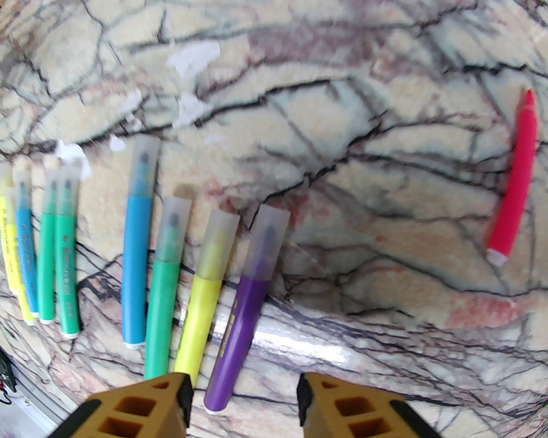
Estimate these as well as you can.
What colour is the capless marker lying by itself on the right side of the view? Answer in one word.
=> Red
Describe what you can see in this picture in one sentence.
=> Several colourful felt-tip markers lie on a marble-patterned surface, most grouped on the left and one alone on the right, with the gripper's fingers visible at the bottom.
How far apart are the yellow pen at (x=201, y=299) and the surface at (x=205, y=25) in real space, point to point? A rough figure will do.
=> 7in
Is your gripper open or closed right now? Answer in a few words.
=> It is open.
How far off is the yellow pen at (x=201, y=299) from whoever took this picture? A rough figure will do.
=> 6in
